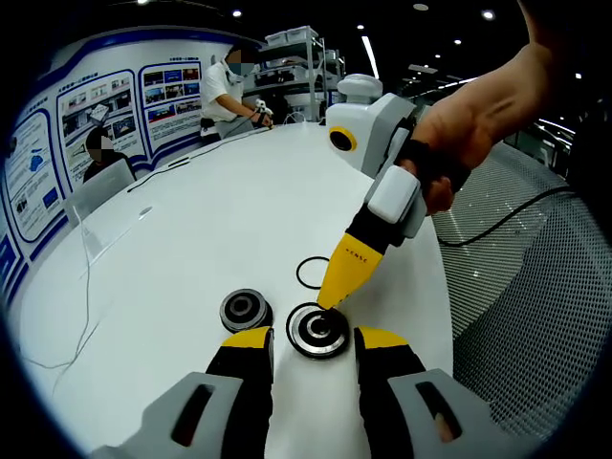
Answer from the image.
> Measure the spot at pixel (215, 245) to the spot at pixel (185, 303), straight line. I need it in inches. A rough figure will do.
About 4 inches.
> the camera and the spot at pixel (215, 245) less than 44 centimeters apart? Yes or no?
Yes.
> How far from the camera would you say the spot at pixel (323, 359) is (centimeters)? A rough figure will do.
Somewhere near 13 centimeters.
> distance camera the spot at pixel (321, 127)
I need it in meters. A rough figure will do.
Approximately 1.18 meters.
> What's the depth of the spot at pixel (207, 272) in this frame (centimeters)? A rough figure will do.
Maybe 21 centimeters.
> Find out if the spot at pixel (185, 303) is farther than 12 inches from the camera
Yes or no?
No.
